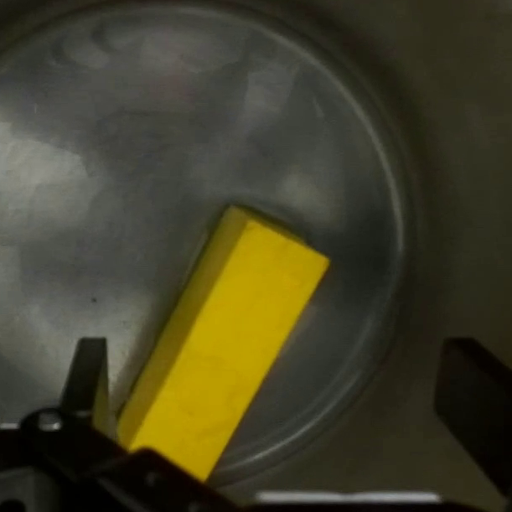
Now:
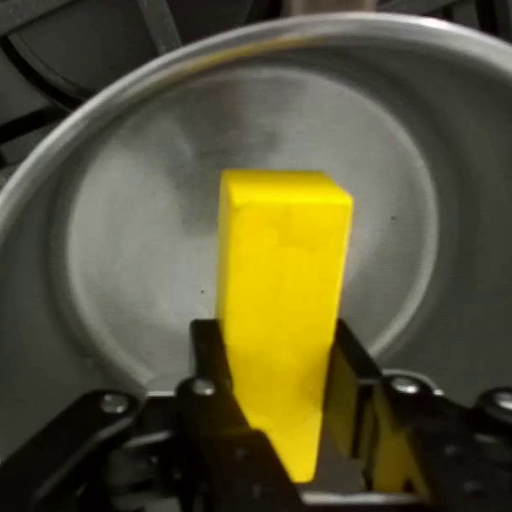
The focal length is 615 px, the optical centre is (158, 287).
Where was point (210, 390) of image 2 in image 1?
on the gripper
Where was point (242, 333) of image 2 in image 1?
moved
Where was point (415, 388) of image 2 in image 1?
on the gripper
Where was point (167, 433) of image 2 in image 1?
on the gripper
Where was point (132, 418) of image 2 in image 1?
on the gripper
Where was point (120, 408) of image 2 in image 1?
on the gripper
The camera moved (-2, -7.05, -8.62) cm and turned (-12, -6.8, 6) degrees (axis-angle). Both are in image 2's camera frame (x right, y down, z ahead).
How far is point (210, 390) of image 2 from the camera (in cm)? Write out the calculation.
Same point in image 1: it moves with the camera, so can't triangulate
Depth by eye ≈ 12.6 cm
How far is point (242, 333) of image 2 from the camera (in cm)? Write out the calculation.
Same point in image 1: it moved, so can't triangulate
Depth by eye ≈ 15.7 cm
